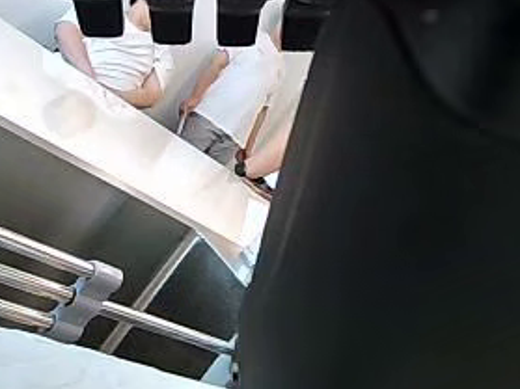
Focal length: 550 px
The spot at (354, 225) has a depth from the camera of 2.1 inches.
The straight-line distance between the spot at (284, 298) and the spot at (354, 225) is 0.6 inches.
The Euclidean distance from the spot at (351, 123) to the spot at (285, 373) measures 1.1 inches.
